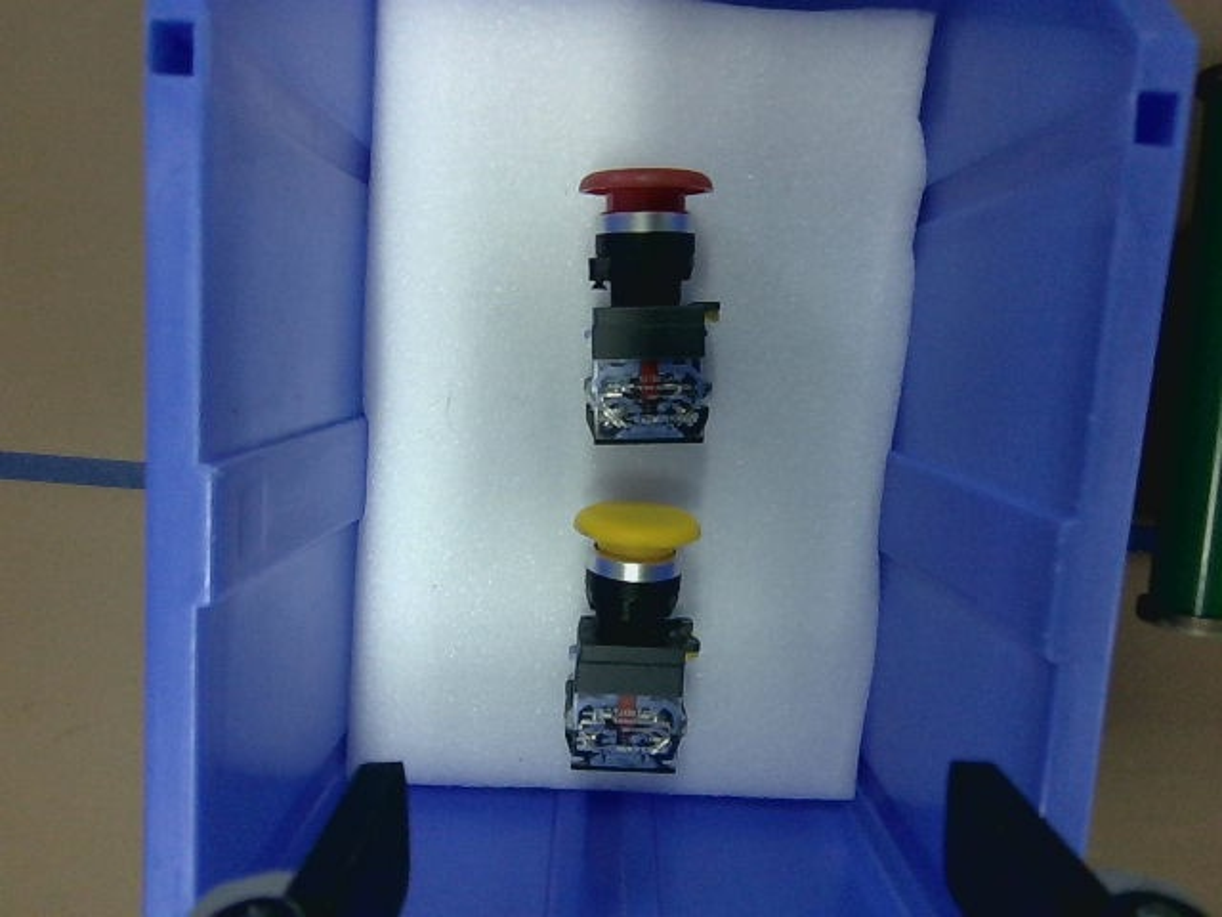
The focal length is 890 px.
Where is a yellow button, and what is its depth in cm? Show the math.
Pixel: (638, 533)
Edge pixels: (577, 529), (699, 535)
Size in the image = sqrt((699 - 577)**2 + (535 - 529)**2) = 122 px
Physical size ~ 3.6 cm
Depth = focal length * physical size / size in the image = 890 * 3.6 / 122 = 26.3 cm
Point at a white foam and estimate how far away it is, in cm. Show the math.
Pixel: (506, 96)
Edge pixels: (366, 384), (895, 405)
Size in the image = sqrt((895 - 366)**2 + (405 - 384)**2) = 529 px
Physical size ~ 16.9 cm
Depth = focal length * physical size / size in the image = 890 * 16.9 / 529 = 28.4 cm
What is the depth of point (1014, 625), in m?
0.200
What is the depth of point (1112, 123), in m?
0.175
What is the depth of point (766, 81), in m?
0.271
